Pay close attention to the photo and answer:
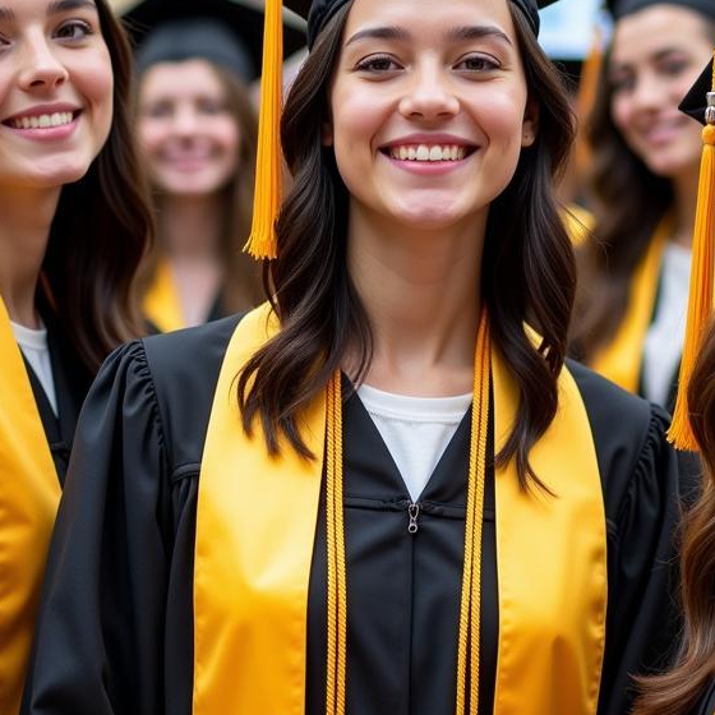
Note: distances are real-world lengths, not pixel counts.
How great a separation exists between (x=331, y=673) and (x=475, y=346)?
522mm

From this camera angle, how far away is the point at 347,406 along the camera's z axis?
229 centimetres

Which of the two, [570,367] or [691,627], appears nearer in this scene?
[691,627]

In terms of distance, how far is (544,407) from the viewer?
232 cm

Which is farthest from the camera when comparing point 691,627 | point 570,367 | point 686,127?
point 686,127

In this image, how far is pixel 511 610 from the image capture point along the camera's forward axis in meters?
2.17

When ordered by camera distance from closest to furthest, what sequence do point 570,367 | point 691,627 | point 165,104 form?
point 691,627 < point 570,367 < point 165,104

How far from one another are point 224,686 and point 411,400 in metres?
0.46

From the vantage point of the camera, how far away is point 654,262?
13.2ft

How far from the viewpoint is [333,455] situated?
2235 mm

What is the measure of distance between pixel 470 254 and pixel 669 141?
1.67 meters

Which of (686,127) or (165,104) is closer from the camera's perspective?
(686,127)

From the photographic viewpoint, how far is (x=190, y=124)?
466cm

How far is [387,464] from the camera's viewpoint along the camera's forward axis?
7.34 ft

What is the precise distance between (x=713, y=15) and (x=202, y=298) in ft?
5.24

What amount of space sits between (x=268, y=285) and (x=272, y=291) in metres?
0.01

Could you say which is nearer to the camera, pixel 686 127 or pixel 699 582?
pixel 699 582

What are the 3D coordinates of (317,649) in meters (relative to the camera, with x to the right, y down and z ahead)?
(-0.05, 0.37, 2.16)

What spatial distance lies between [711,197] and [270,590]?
0.77 metres

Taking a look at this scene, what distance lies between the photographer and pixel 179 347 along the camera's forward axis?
231cm

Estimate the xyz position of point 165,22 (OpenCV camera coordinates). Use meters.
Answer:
(-0.55, -0.96, 4.79)

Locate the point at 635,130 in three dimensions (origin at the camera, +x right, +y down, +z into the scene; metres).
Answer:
(0.66, -0.54, 4.01)

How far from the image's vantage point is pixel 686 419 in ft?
7.27
